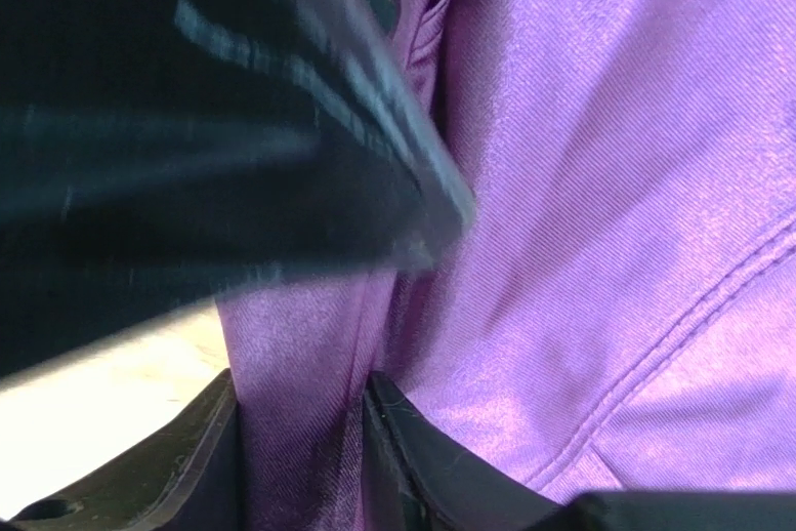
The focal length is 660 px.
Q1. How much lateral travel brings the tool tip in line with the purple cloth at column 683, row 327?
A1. right by 81 mm

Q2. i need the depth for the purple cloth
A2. approximately 138 mm

